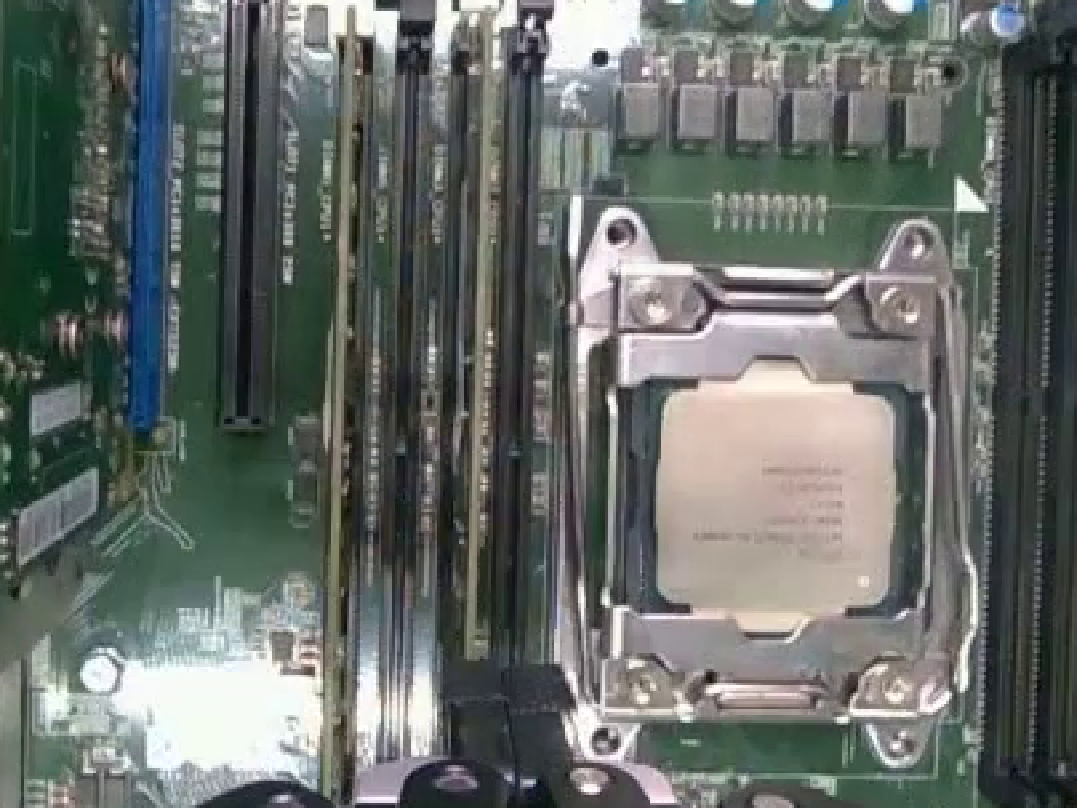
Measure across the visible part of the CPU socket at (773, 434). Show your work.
Actual span ≈ 8.3 cm
Edge pixels: (762, 718), (780, 268)
Span in pixels = sqrt((780 - 762)^2 + (718 - 268)^2) = 450 px
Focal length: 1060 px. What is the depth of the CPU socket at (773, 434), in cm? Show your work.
Depth = focal length * actual span / span in pixels = 1060 * 8.3 / 450 = 19.6 cm
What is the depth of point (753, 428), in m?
0.19
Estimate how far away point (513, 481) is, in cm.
19.4
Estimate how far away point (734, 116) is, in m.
0.19
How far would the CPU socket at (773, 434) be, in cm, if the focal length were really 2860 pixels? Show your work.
Depth = focal length * actual span / span in pixels = 2860 * 8.3 / 450 = 52.8 cm
